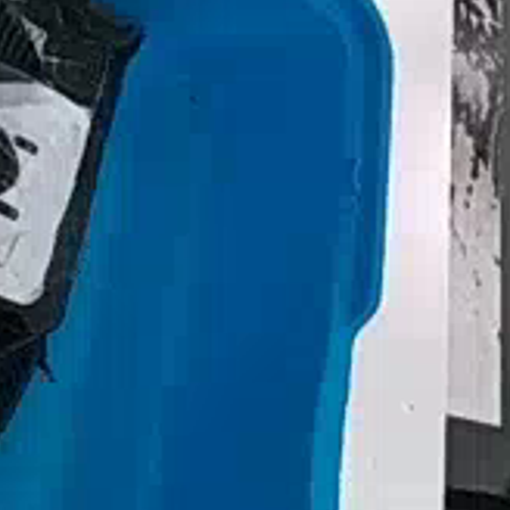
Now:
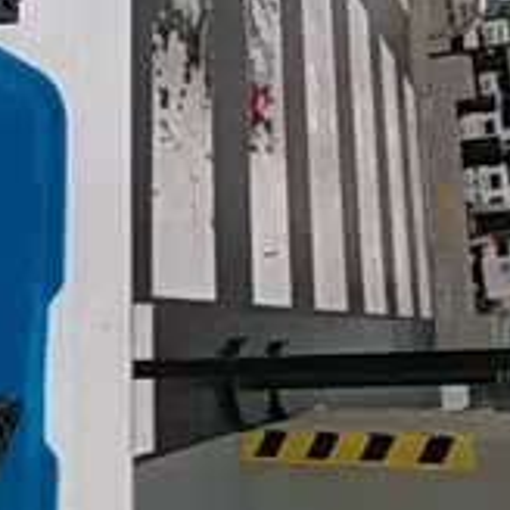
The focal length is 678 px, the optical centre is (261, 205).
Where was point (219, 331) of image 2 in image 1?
[505, 464]
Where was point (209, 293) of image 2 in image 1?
[494, 416]
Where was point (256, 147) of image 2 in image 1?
out of view
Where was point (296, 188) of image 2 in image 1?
out of view
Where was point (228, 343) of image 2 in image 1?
out of view
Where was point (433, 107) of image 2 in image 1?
out of view
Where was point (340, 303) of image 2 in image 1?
out of view
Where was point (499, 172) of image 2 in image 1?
out of view
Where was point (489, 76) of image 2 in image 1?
out of view
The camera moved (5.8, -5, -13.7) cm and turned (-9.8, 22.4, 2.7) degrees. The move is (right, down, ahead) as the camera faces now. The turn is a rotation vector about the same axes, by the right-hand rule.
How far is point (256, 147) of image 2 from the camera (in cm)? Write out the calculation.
Same point in image 1: out of view, so can't triangulate
Depth ≈ 283.4 cm
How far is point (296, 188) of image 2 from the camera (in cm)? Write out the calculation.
Same point in image 1: out of view, so can't triangulate
Depth ≈ 321.0 cm
